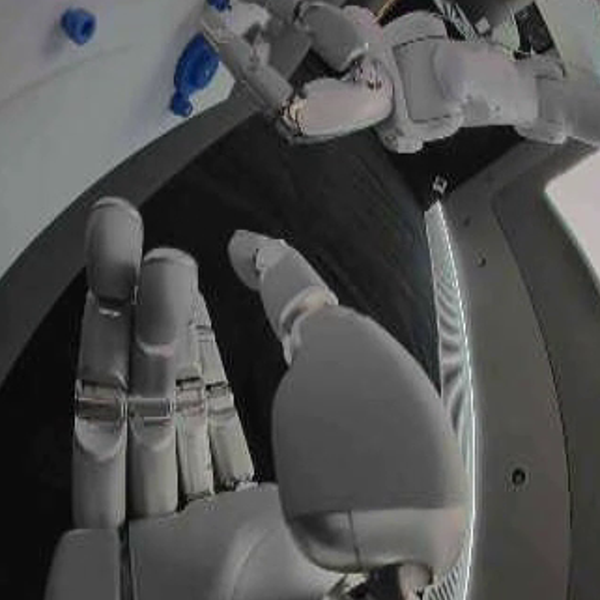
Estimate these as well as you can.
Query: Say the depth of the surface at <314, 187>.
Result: Around 1.361 m.
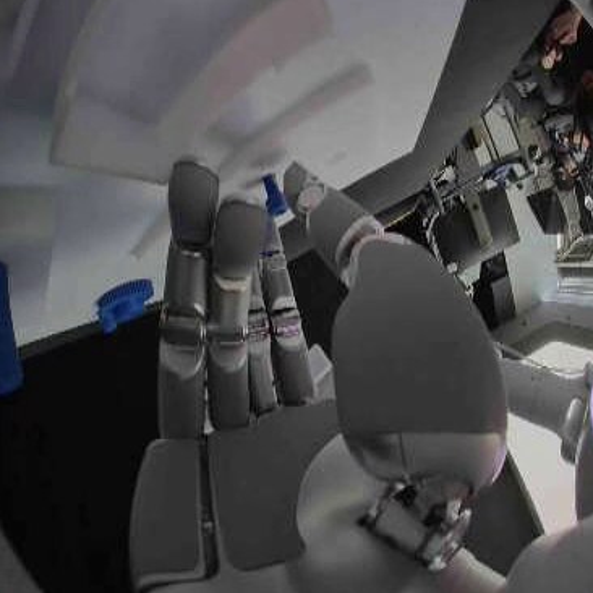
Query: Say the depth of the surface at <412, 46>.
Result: Around 0.060 m.
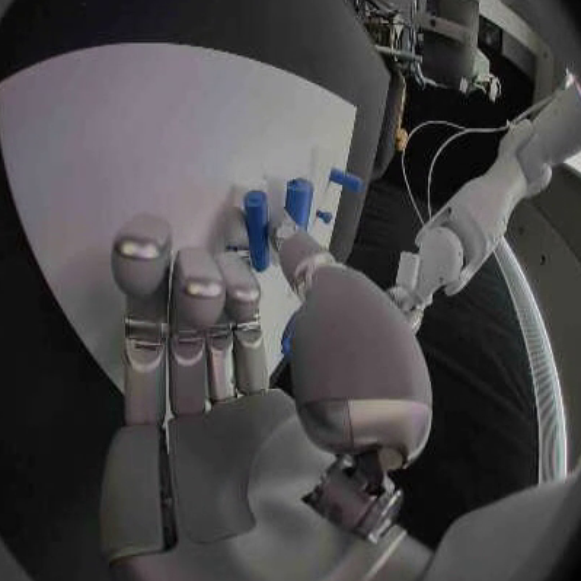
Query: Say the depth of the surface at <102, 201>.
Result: Around 0.052 m.
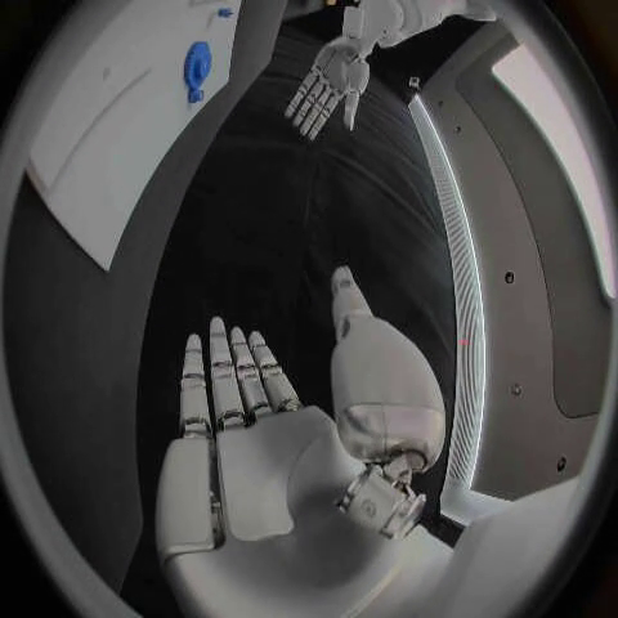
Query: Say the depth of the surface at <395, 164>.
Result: Around 1.155 m.
